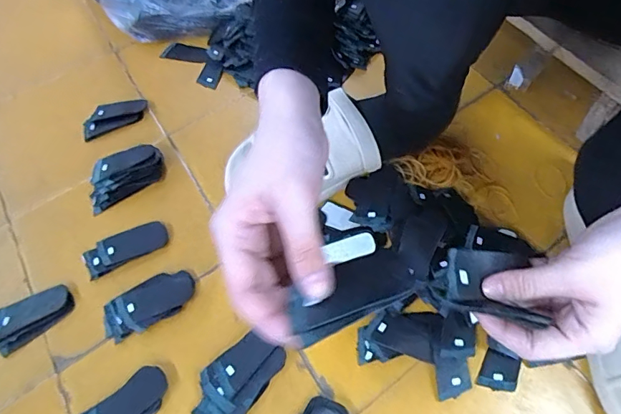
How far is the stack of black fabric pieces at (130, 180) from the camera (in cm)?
54.5
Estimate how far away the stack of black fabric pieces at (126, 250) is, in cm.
49.9
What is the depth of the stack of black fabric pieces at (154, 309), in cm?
46.4
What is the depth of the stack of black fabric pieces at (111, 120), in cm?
61.0
